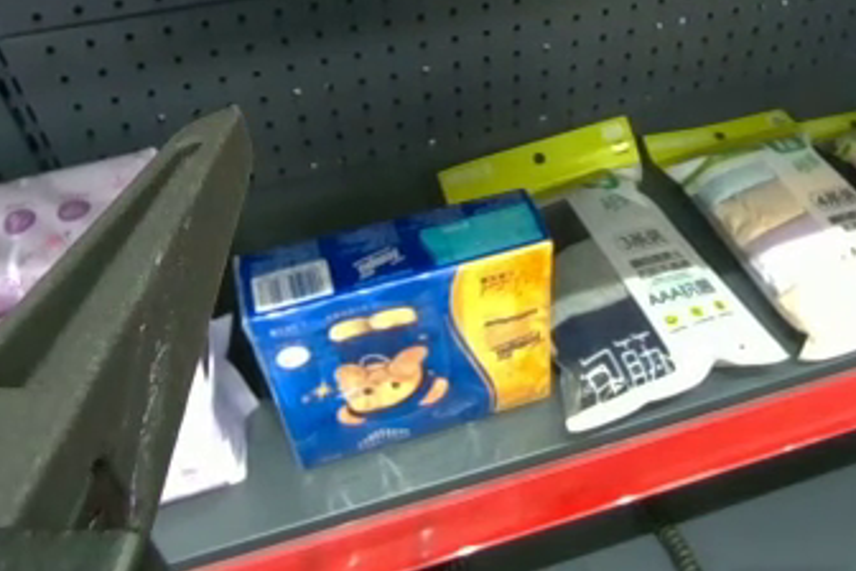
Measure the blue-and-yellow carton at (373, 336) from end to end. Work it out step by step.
Actual size ≈ 15.8 cm
Edges: (260, 366), (551, 289)
Size in pixels = sqrt((551 - 260)^2 + (366 - 289)^2) = 301 px
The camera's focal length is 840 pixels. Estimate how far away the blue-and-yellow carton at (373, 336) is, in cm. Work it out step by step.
Depth = focal length * actual size / size in pixels = 840 * 15.8 / 301 = 44.1 cm
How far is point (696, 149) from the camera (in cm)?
69.8
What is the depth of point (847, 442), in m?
0.922
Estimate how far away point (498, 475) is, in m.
0.502
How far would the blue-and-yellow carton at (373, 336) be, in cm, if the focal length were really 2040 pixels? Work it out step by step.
Depth = focal length * actual size / size in pixels = 2040 * 15.8 / 301 = 107.1 cm
